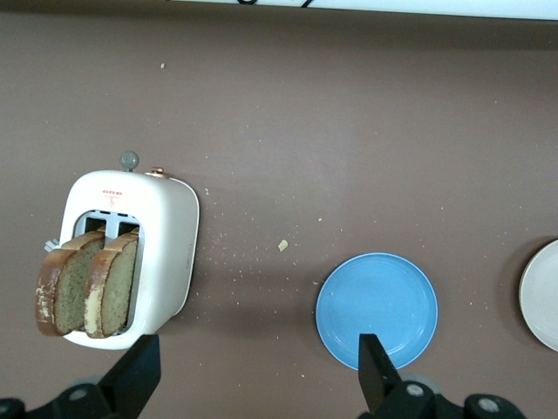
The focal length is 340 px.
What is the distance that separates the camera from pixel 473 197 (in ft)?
1.84

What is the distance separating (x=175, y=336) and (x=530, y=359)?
0.60 metres

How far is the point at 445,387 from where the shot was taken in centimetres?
56.9

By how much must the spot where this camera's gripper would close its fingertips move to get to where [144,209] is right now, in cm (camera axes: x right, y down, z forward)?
(-15.6, -6.6, 24.1)

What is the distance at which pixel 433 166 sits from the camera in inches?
22.09

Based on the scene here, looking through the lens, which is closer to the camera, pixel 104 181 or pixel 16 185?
pixel 104 181

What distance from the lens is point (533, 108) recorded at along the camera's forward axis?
55.7cm

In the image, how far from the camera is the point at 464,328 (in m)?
0.57

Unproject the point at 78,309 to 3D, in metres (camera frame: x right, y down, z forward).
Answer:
(-0.234, 0.110, 0.384)

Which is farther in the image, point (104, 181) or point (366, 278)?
point (366, 278)

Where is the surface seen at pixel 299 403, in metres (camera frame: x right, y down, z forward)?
(0.030, 0.325, 0.573)

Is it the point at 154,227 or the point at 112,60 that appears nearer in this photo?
the point at 154,227

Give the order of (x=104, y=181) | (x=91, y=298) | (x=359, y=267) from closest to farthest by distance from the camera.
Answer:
(x=91, y=298) → (x=104, y=181) → (x=359, y=267)

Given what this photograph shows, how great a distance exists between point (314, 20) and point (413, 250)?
0.42 meters

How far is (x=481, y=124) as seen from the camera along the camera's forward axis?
559 mm

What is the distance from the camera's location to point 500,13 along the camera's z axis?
545 mm

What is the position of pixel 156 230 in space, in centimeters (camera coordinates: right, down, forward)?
(-15.2, 2.1, 40.8)

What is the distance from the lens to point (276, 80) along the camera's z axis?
560 millimetres

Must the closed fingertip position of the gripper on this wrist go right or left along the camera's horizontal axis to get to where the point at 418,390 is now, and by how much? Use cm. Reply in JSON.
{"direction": "right", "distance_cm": 5.2}

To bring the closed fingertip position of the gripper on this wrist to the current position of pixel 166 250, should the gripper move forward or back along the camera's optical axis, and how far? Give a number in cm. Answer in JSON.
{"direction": "forward", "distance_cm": 25.8}

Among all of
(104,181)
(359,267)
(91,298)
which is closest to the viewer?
(91,298)

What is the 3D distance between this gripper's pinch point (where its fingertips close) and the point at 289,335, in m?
0.43

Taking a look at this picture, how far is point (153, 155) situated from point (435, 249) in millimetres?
498

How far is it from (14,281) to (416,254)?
2.246 feet

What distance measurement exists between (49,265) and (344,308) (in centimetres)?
42.0

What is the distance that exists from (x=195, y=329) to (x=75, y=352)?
0.697 ft

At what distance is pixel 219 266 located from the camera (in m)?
0.57
